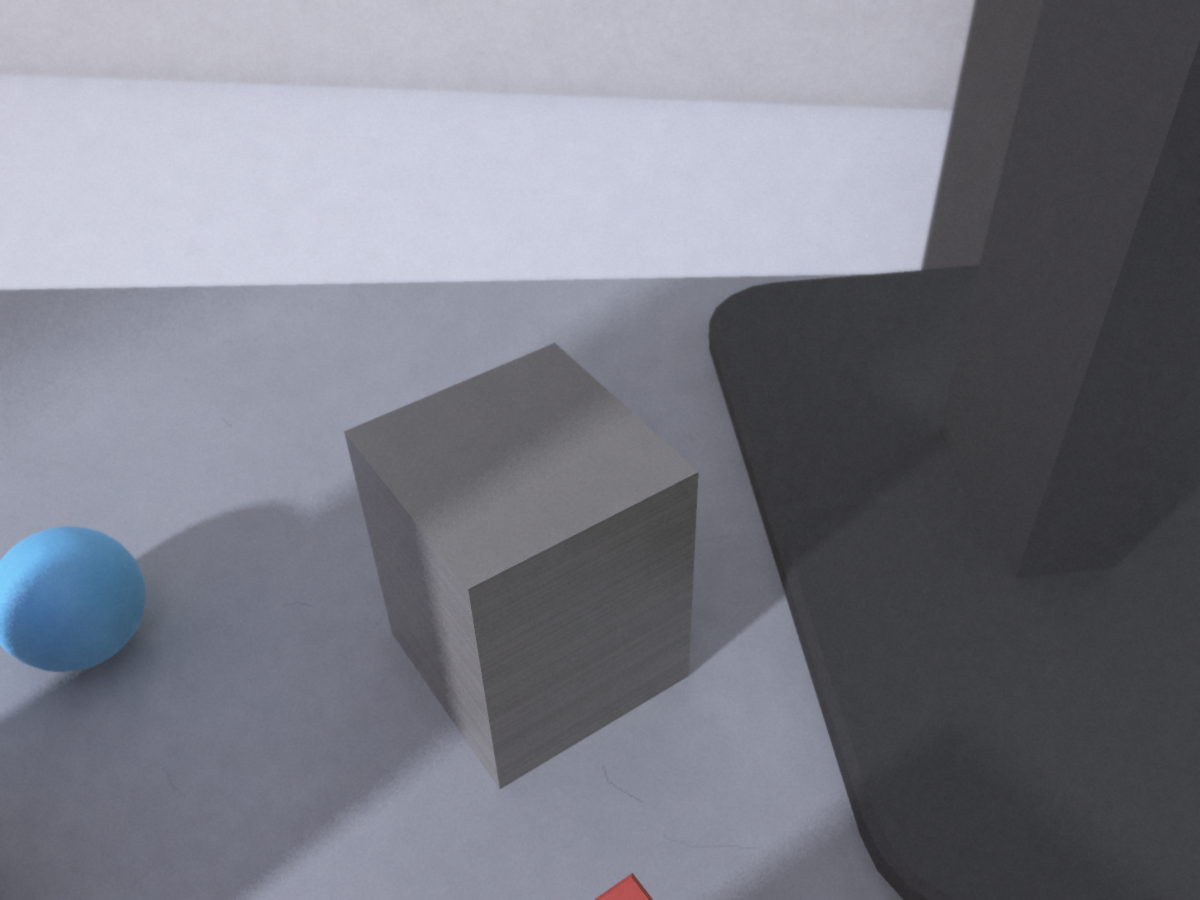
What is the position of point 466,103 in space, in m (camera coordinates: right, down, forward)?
(-0.319, -0.827, 2.645)

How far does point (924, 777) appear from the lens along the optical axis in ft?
0.761

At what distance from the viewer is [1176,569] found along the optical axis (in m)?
0.272

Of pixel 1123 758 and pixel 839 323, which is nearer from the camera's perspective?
pixel 1123 758

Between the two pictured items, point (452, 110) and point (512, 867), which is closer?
point (512, 867)

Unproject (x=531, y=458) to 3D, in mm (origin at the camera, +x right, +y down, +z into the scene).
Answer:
(-14, 2, 224)

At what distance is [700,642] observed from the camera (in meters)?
0.272

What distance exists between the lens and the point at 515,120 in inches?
101.24

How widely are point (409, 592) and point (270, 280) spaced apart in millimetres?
1977

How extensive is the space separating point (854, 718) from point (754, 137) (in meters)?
2.380

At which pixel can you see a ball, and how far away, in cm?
(68, 598), 24.9 cm

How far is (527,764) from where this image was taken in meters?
0.244

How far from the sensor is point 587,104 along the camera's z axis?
2625 mm

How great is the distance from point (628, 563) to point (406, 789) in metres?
0.074

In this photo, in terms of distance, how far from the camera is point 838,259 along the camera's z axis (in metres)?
2.103

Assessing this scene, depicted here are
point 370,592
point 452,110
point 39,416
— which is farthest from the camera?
point 452,110

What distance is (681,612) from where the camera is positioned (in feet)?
0.807

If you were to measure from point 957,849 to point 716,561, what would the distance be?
9.6 cm
